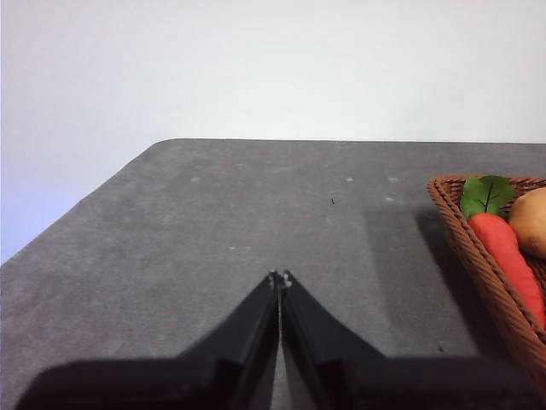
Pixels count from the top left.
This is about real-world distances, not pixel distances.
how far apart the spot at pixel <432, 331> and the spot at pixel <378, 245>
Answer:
12.6 cm
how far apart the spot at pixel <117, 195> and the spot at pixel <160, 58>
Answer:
31.2 cm
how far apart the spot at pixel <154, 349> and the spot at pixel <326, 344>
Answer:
24.3 cm
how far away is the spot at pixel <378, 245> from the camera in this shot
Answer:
41.8 cm
